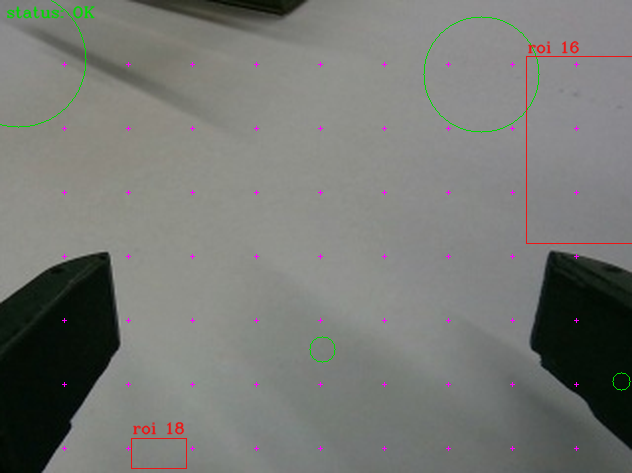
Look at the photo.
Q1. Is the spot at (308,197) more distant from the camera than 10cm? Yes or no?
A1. yes

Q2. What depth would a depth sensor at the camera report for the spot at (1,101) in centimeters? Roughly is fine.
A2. 27cm

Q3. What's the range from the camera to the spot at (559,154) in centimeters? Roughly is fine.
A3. 15cm

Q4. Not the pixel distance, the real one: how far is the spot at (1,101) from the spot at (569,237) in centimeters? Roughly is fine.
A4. 32cm

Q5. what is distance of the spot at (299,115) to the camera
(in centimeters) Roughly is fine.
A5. 20cm

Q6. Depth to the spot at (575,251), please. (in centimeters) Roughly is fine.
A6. 13cm

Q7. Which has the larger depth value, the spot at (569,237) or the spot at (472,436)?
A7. the spot at (569,237)

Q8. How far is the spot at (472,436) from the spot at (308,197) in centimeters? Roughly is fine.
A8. 9cm

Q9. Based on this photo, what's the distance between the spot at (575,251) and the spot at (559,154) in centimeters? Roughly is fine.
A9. 4cm

